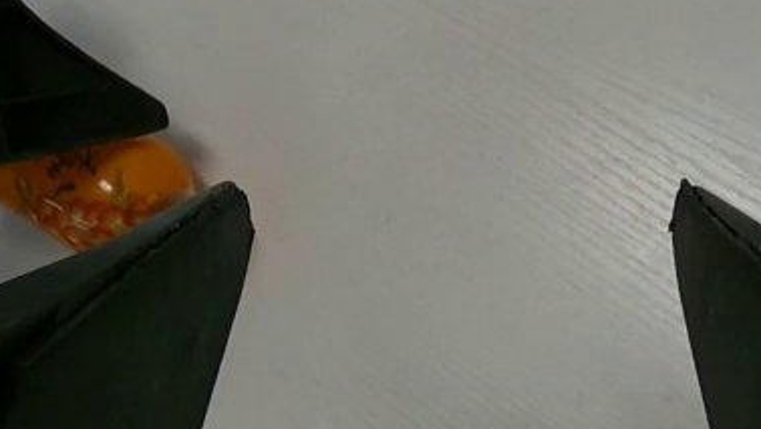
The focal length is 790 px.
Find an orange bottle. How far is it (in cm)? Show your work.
Pixel: (83, 196)
Edge pixels: (16, 212), (192, 176)
Size in the image = √((192 - 16)² + (212 - 176)²) = 180 px
True size ≈ 8.1 cm
Distance = focal length · true size / size in the image = 790 · 8.1 / 180 = 35.5 cm
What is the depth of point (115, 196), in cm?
36.5
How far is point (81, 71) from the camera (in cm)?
34.1
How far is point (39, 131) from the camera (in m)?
0.329
